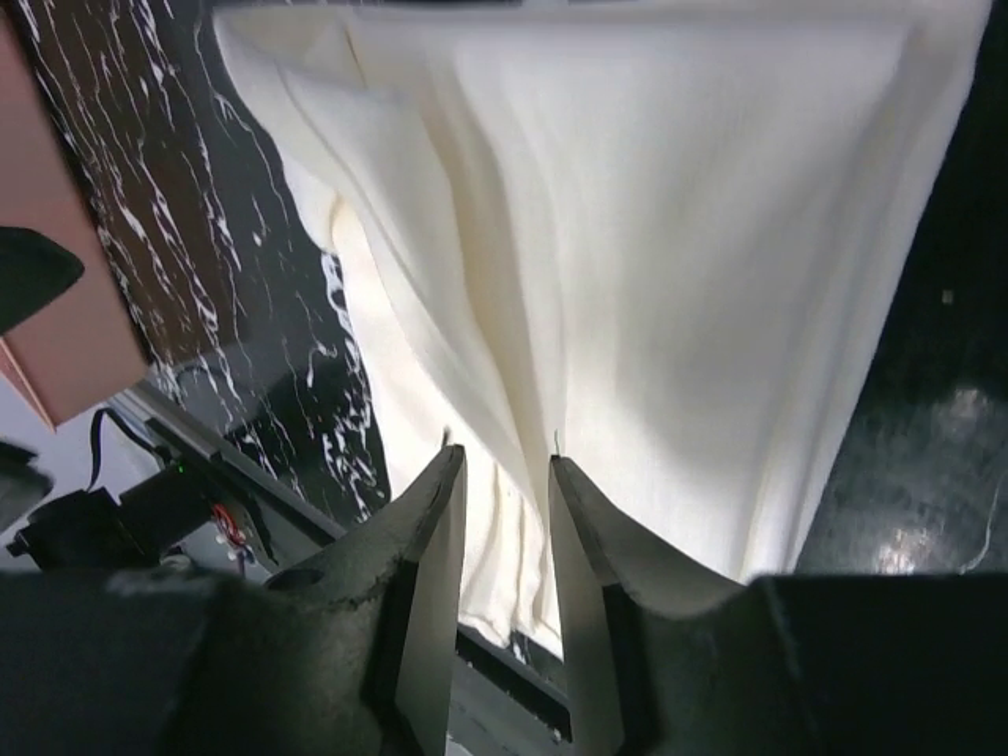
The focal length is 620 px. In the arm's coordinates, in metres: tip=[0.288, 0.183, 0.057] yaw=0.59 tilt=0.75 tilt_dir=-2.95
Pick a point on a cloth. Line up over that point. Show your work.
Cloth: pixel (618, 224)
Where the gripper would land: (605, 385)
Gap right in the picture ≈ 0.001 m
Gap up in the picture ≈ 0.048 m
Picture right, in the arm's axes = (cos(yaw), sin(yaw)) = (cos(0.59), sin(0.59)) = (0.831, 0.556)
Picture up, in the arm's axes = (-sin(yaw), cos(yaw)) = (-0.556, 0.831)
Move = gap right × picture right + gap up × picture up = 0.001 × (0.831, 0.556) + 0.048 × (-0.556, 0.831) = (-0.026, 0.040) m
Goal = tip + move = (0.288, 0.183) + (-0.026, 0.040) = (0.262, 0.223) m
Length of the move = √((-0.026)² + 0.040²) = 0.048 m
Lined up already (within 0.02 m)? 0.048 ≥ 0.02, so no
